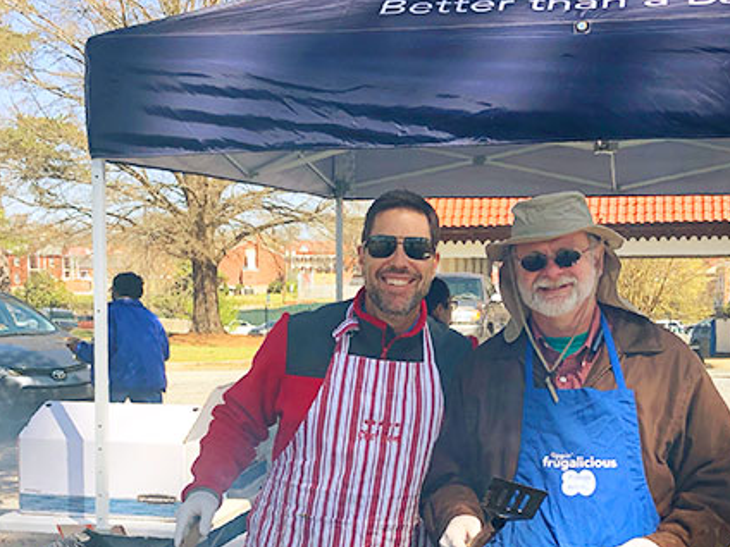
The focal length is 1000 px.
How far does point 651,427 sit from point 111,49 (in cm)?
175

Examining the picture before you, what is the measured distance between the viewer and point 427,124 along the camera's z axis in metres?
2.56

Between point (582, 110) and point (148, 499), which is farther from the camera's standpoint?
point (148, 499)

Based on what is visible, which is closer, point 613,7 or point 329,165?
point 613,7

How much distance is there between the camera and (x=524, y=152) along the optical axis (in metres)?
4.74

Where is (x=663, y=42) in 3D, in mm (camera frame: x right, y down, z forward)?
(729, -564, 2426)

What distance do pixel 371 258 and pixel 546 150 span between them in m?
2.72

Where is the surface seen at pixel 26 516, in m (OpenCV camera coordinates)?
(-1.12, 0.81, 3.31)

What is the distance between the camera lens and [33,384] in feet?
28.0

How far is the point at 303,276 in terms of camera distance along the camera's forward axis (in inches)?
1671

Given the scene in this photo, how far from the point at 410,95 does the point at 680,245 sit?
584 inches

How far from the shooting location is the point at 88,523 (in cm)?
323

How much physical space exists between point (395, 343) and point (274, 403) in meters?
0.32

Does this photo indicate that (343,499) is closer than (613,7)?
Yes

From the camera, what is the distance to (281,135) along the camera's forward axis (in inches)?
104

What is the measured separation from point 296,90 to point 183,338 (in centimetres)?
1836

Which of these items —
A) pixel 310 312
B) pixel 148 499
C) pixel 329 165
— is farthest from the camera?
pixel 329 165

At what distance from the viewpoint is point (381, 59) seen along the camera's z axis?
2574 millimetres

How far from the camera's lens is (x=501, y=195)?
506 cm

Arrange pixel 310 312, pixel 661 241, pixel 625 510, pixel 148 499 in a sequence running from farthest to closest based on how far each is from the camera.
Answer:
pixel 661 241, pixel 148 499, pixel 310 312, pixel 625 510

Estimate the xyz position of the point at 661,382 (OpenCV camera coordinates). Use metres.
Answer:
(0.59, 0.22, 1.94)

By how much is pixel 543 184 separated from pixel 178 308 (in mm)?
22521

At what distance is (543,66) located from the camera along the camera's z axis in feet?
8.18
